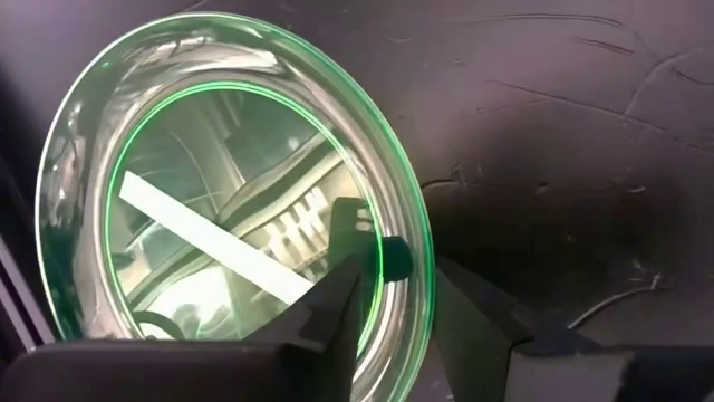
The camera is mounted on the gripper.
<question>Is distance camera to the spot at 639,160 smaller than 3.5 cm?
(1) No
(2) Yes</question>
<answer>(1)</answer>
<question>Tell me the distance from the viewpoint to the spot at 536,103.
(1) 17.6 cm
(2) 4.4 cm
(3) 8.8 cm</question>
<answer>(3)</answer>
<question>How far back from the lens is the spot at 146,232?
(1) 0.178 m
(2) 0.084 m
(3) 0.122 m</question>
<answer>(3)</answer>
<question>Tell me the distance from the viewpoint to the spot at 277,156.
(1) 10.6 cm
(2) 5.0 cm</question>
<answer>(1)</answer>
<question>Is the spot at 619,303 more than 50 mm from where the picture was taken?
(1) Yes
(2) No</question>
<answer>(1)</answer>
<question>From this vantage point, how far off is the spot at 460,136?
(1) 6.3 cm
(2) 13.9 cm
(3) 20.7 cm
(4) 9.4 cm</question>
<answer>(4)</answer>
